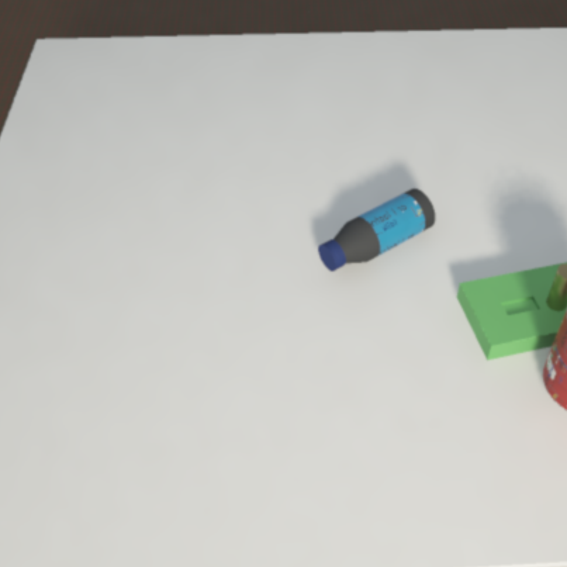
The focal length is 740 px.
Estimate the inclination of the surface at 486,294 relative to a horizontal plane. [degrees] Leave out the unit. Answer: 0
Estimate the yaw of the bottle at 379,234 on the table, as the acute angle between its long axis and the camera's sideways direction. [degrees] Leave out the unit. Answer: 34
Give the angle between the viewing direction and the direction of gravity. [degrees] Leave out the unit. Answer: 40
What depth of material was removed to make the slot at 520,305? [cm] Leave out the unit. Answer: 0.5
